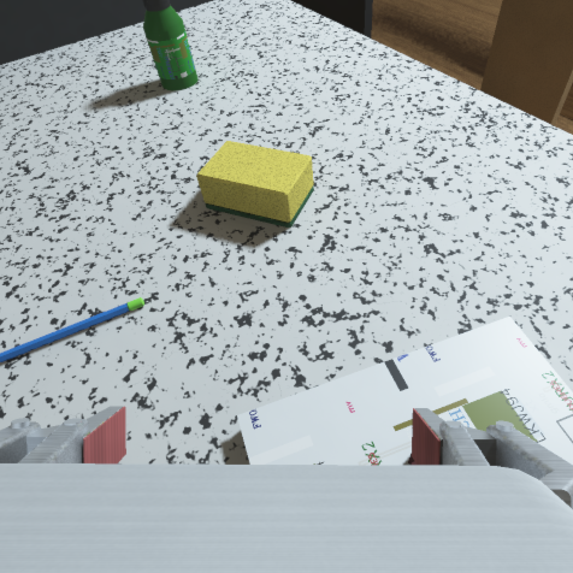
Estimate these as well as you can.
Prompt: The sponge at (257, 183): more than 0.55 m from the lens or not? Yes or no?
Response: no

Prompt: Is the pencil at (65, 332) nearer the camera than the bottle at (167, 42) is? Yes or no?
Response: yes

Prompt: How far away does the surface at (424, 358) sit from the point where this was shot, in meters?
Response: about 0.279 m

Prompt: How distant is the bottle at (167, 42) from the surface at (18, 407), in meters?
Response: about 0.446 m

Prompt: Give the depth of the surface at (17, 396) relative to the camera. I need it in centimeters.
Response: about 31.2 cm

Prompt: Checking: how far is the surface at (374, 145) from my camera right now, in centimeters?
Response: about 46.1 cm

